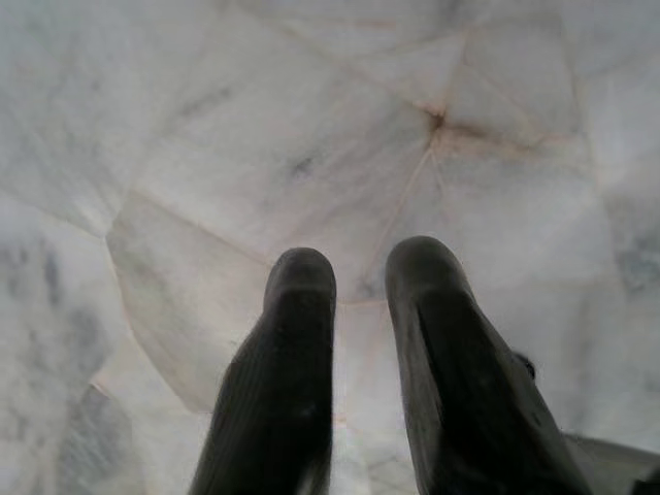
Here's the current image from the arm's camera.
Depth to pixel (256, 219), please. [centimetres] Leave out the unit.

64.6

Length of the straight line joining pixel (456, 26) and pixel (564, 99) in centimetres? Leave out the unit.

20.4

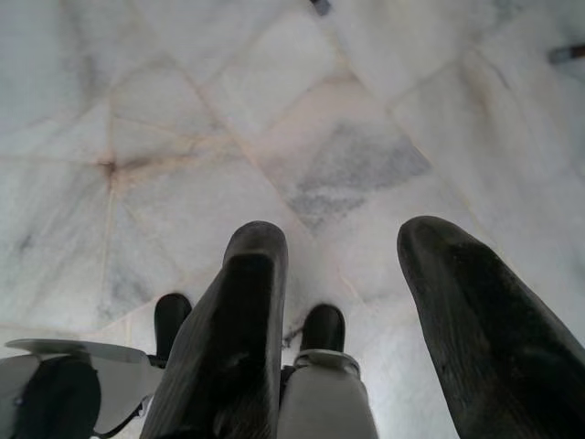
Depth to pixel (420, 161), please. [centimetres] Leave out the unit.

67.6

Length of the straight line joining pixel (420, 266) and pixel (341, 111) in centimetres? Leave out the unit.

64.3

